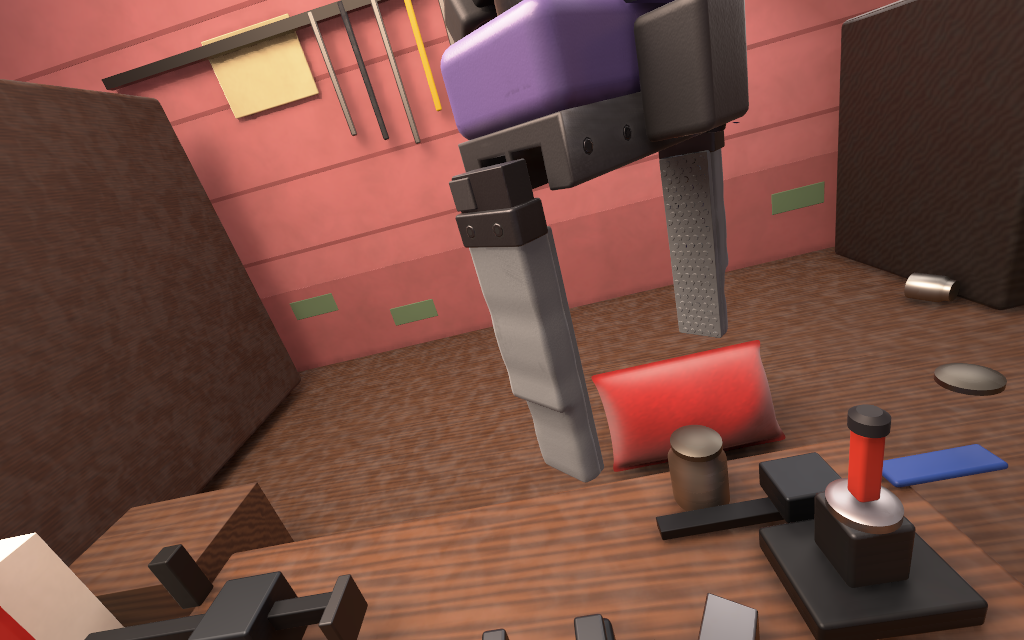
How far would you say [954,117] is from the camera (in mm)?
1307

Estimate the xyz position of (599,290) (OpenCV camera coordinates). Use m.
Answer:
(0.450, -0.152, 2.186)

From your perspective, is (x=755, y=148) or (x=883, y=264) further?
(x=755, y=148)

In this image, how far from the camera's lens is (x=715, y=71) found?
0.12 metres

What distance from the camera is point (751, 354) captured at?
41.66 inches

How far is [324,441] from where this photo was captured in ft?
5.38

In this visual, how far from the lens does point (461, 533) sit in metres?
0.79

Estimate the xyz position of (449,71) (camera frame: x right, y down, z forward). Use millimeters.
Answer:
(-19, -77, 132)

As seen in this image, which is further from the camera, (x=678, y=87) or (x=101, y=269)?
(x=101, y=269)

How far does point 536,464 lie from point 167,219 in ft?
5.18

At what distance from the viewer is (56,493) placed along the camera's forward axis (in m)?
1.05

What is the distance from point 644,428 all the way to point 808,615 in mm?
515

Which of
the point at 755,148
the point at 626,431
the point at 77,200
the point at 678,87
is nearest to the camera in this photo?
the point at 678,87

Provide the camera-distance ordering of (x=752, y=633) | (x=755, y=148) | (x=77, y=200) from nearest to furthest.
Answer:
(x=752, y=633), (x=77, y=200), (x=755, y=148)

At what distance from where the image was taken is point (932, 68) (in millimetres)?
1339

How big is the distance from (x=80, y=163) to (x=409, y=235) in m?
1.14

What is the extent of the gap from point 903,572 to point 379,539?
79.8 cm

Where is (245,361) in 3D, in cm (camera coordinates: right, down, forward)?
(-110.9, 17.3, 177.0)

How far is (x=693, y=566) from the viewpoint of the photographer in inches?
24.61

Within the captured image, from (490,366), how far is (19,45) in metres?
2.42

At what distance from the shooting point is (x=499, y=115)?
0.413 ft

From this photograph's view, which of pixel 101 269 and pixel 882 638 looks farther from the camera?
pixel 101 269

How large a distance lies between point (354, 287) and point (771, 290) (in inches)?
77.41
